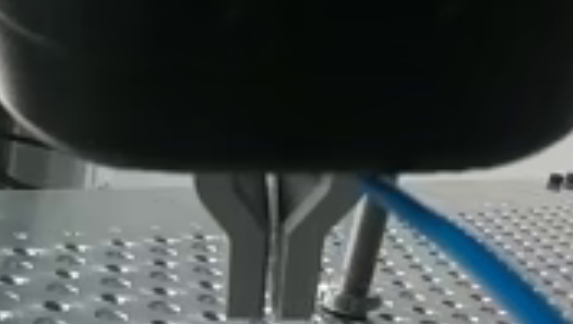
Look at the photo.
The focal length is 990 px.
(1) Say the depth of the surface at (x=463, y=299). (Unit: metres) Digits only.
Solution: 0.344
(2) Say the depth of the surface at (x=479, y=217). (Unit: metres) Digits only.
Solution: 0.517
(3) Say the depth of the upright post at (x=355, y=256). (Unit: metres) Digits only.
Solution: 0.294
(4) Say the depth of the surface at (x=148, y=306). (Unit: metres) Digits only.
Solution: 0.266
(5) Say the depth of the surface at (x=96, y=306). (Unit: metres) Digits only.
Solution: 0.255
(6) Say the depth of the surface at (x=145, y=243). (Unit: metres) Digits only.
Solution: 0.325
